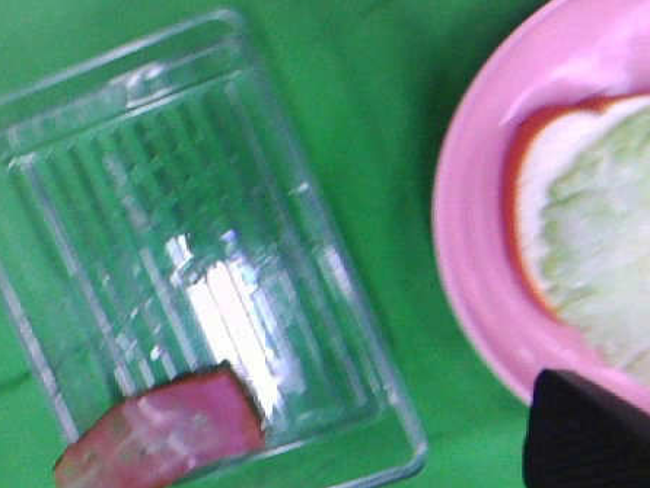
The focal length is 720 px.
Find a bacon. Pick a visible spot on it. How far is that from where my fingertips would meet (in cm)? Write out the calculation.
Where the fingertips would meet: pixel (238, 425), depth ≈ 12.1 cm
Bacon: pixel (158, 450), depth ≈ 32.9 cm
Forward = object depth - fingertip depth = 32.9 - 12.1 = 20.8 cm
Right of the fingertips ≈ -3.7 cm
Down from the fingertips ≈ 6.6 cm
Straight-line distance = sqrt(forward^2 + right^2 + down^2) = sqrt(20.8^2 + (-3.7)^2 + 6.6^2) = 22.1 cm
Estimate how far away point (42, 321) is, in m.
0.335
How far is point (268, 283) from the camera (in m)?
0.326
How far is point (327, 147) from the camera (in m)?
0.318
